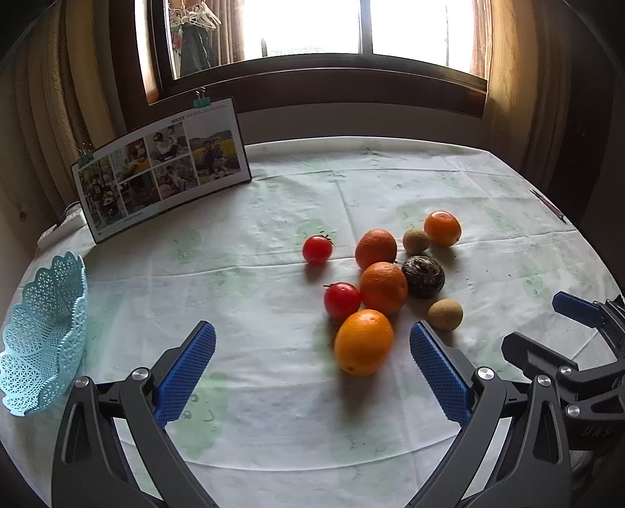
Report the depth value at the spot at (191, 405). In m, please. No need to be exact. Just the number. 0.13
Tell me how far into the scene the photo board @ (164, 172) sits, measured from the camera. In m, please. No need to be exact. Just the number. 0.30
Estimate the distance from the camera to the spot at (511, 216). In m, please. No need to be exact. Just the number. 0.27
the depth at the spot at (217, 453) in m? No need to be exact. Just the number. 0.11
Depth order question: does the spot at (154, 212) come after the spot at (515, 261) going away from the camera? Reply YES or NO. YES.
